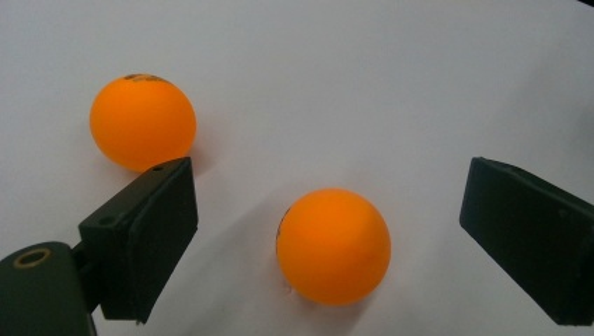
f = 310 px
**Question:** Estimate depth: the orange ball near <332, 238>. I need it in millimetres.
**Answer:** ~95 mm

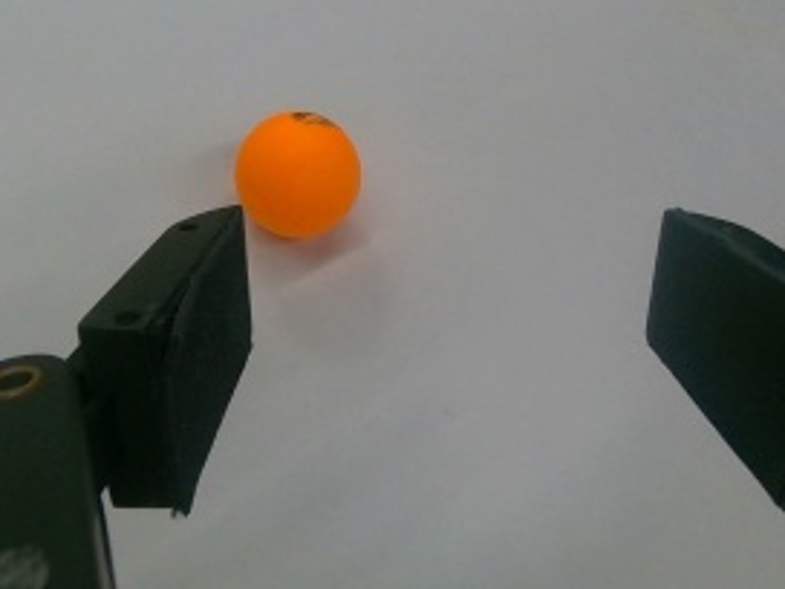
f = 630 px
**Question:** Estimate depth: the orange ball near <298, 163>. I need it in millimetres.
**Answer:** ~187 mm

